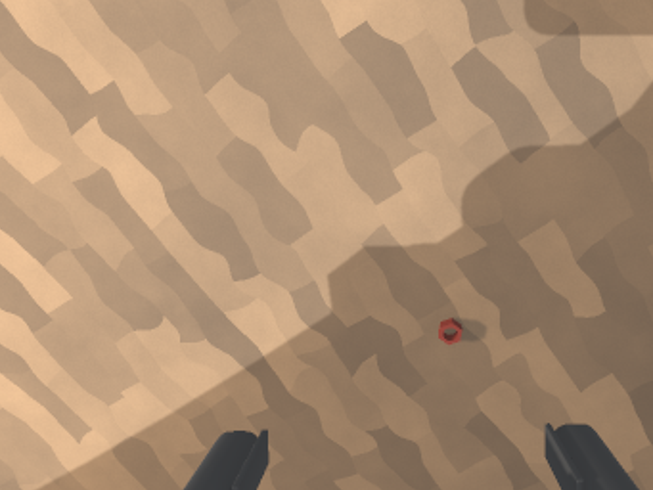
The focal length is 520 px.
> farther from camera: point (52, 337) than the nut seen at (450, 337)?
yes
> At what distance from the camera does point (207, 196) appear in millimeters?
about 230 millimeters
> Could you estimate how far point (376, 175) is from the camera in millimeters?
about 213 millimeters
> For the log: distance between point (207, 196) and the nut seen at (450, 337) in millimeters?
about 123 millimeters
